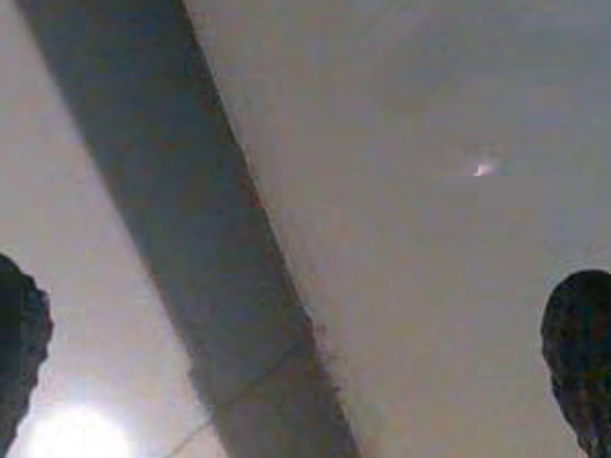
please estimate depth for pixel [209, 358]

777 mm

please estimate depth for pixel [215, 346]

777 mm

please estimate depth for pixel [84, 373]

702 mm

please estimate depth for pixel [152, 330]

732 mm

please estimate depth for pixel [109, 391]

722 mm

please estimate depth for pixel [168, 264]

724 mm

